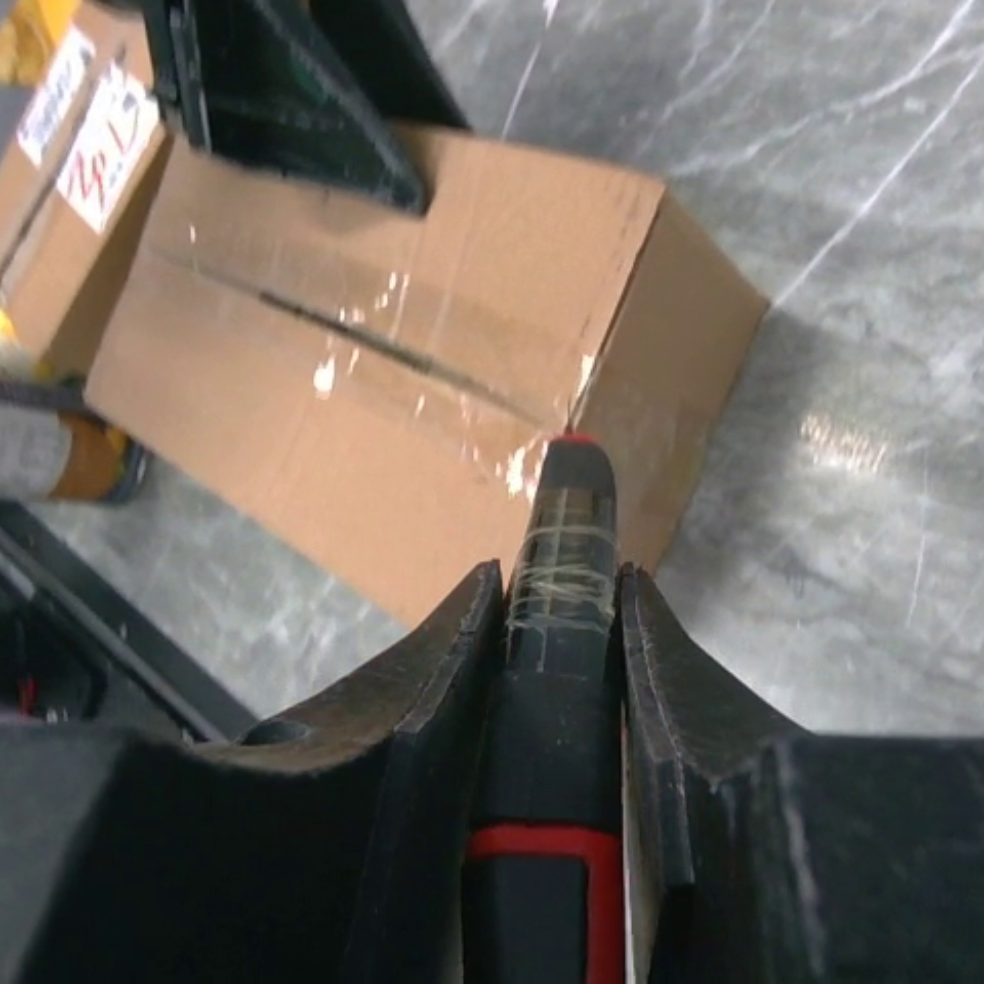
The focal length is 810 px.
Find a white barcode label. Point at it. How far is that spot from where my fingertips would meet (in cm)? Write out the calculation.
Where the fingertips would meet: pixel (560, 587), depth ≈ 14.9 cm
White barcode label: pixel (119, 121), depth ≈ 42.4 cm
Ahead = object depth - fingertip depth = 42.4 - 14.9 = 27.5 cm
Right of the fingertips ≈ -24.4 cm
Down from the fingertips ≈ -21.3 cm
Total distance = √(ahead² + right² + down²) = √(27.5² + (-24.4)² + (-21.3)²) = 42.5 cm
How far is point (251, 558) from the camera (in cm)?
46.8
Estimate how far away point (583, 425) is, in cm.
24.6
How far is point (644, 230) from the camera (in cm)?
24.0
